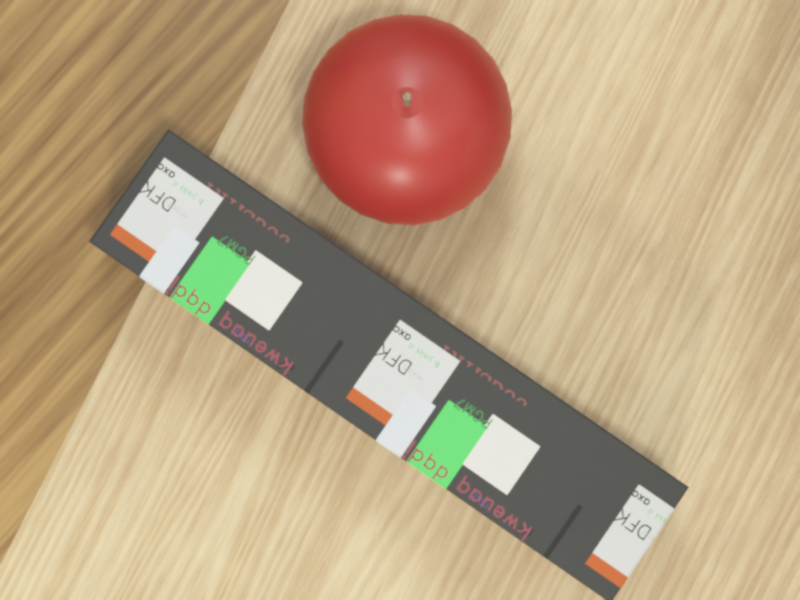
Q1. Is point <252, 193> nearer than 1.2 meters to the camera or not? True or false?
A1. true

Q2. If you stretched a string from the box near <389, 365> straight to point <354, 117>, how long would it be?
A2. approximately 0.080 meters

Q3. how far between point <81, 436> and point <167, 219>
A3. approximately 0.086 meters

